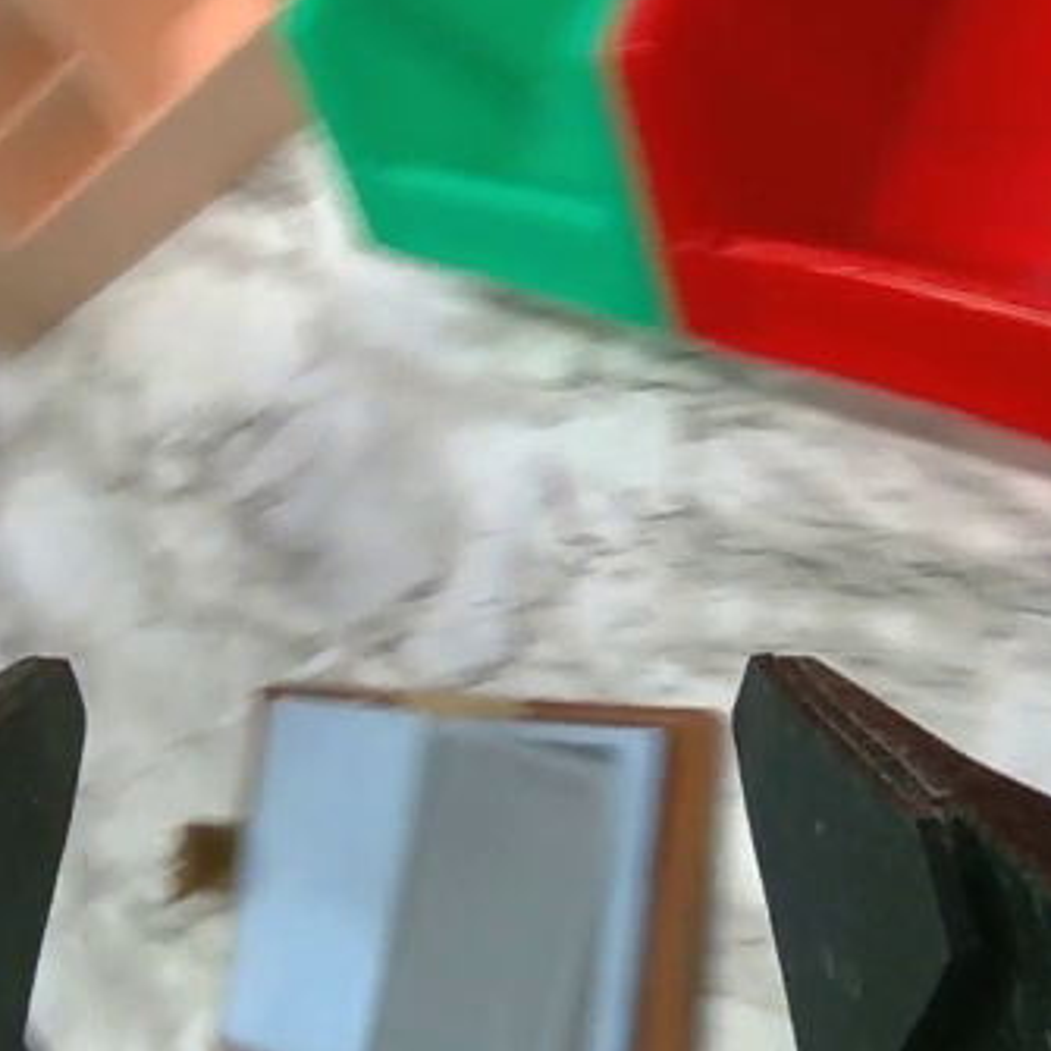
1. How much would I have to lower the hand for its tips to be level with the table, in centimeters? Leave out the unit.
14.2
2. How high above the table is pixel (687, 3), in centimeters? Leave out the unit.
7.9
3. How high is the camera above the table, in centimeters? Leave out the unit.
24.3
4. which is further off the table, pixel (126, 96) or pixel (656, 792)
pixel (126, 96)
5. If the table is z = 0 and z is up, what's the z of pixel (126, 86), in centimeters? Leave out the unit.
5.0
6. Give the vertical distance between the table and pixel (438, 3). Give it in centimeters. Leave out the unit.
5.1
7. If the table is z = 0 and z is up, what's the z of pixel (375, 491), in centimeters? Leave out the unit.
0.0
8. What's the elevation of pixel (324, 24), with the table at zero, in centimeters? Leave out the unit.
7.9
